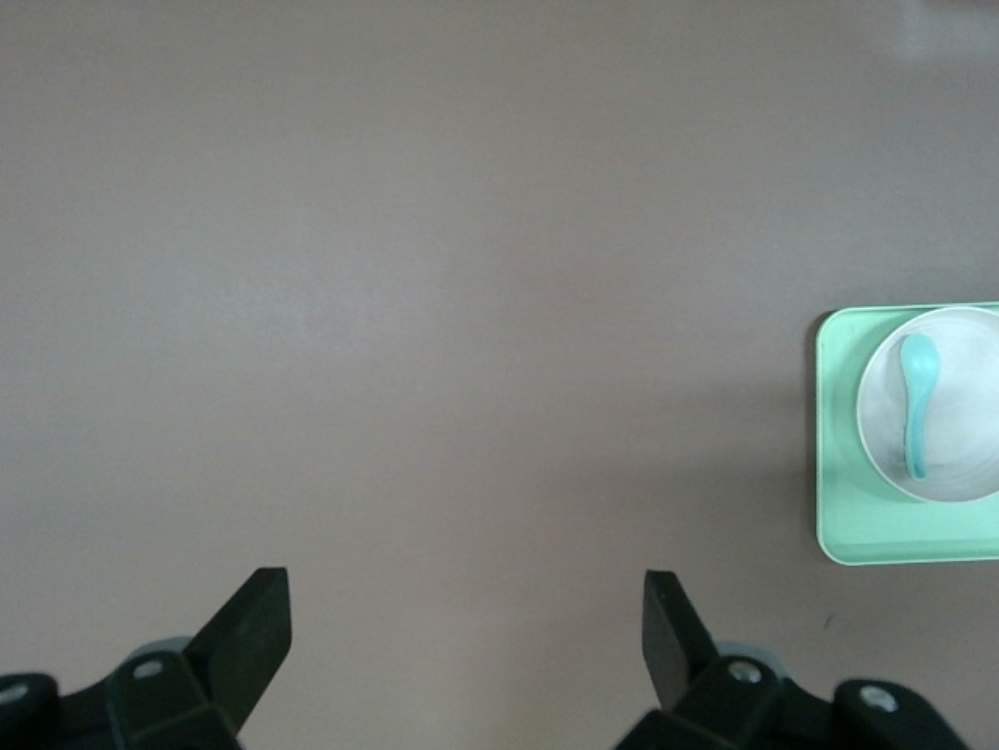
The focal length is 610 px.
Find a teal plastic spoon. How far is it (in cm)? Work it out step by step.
Location: (921, 358)
Opposite edges: (920, 335), (920, 478)
Size in the image = 478 - 335 = 143 px
Real size ~ 14.4 cm
Depth = focal length * real size / size in the image = 610 * 14.4 / 143 = 61.4 cm
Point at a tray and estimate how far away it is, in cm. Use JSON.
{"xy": [871, 524], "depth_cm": 61.6}
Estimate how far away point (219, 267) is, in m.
0.609
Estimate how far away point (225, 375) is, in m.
0.614
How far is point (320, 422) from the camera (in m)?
0.615
